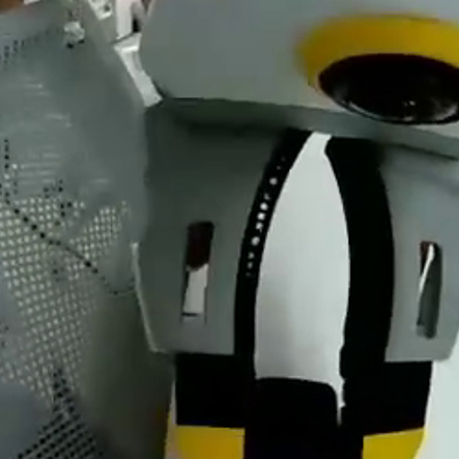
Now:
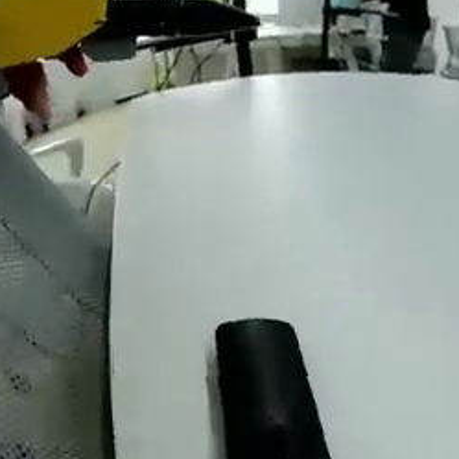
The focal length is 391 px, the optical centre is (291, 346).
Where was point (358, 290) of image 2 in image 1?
hidden
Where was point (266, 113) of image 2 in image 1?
hidden
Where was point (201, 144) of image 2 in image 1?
hidden
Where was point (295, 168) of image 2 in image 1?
hidden
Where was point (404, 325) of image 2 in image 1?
out of view
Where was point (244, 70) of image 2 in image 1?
hidden
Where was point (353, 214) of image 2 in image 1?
out of view
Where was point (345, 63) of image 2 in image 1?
out of view
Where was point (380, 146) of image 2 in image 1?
out of view
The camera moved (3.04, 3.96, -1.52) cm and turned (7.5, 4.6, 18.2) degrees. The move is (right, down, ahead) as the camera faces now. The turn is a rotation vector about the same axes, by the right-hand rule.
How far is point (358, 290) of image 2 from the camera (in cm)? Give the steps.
Match in image 1: hidden, so can't triangulate
Depth ≈ 21.5 cm
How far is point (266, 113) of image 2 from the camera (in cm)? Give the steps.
Match in image 1: hidden, so can't triangulate
Depth ≈ 44.4 cm
